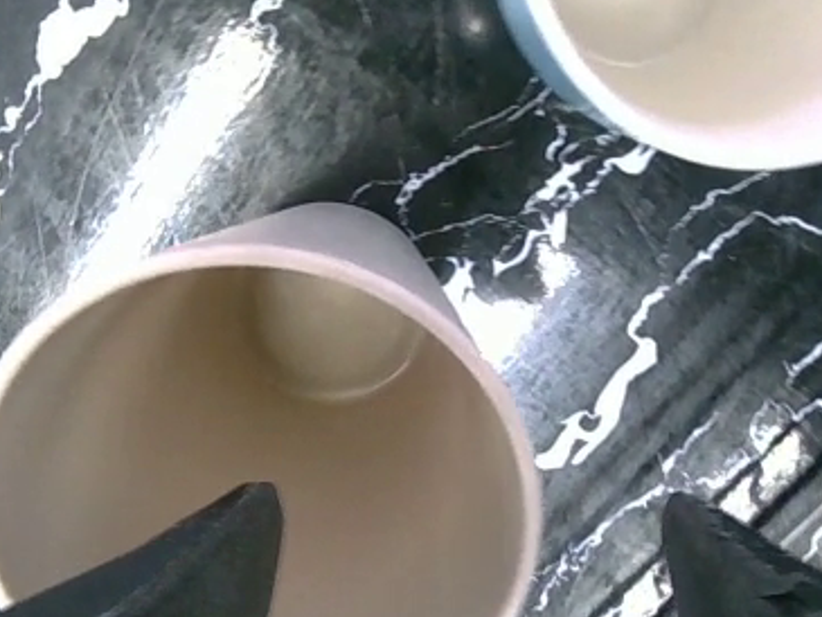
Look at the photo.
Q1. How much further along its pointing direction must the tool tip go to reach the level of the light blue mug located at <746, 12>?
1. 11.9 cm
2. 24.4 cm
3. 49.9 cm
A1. 1

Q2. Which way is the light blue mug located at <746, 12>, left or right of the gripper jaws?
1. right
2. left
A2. 1

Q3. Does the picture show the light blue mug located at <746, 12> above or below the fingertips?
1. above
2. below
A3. 1

